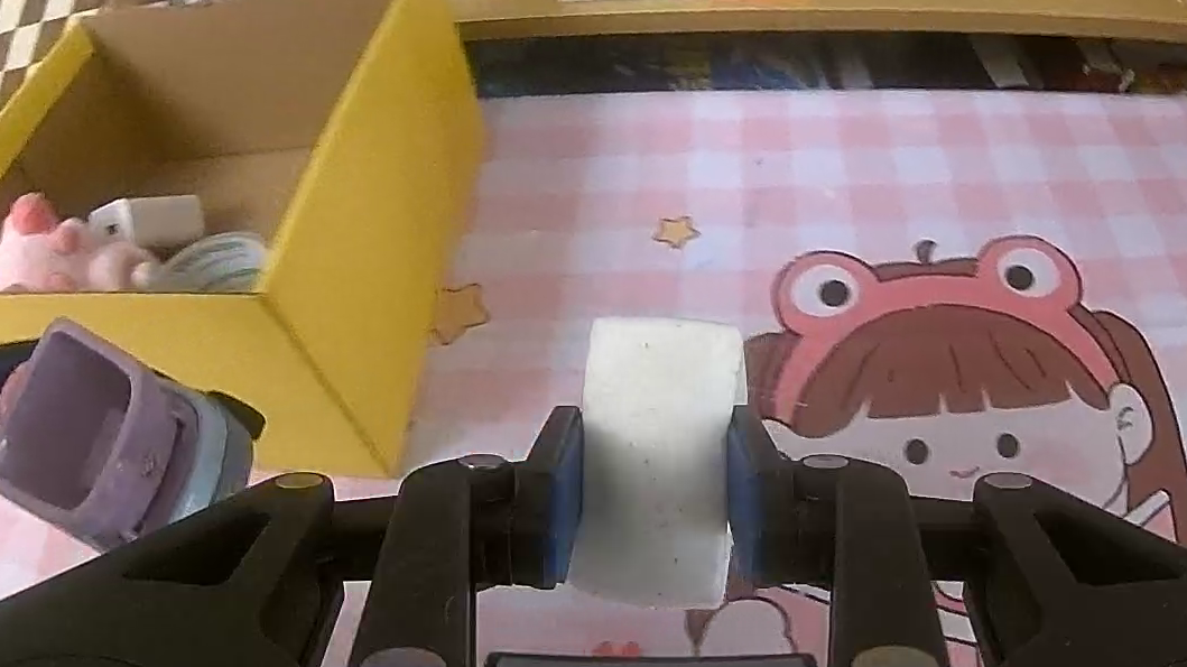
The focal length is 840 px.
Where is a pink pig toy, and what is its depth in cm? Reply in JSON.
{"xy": [58, 255], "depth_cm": 32.0}
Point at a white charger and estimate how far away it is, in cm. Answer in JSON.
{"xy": [147, 220], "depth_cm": 37.2}
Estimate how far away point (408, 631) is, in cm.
6.0
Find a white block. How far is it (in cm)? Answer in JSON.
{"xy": [662, 456], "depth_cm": 13.6}
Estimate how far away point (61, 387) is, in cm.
12.6
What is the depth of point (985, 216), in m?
0.375
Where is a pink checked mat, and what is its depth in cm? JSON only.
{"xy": [1011, 197], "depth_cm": 38.1}
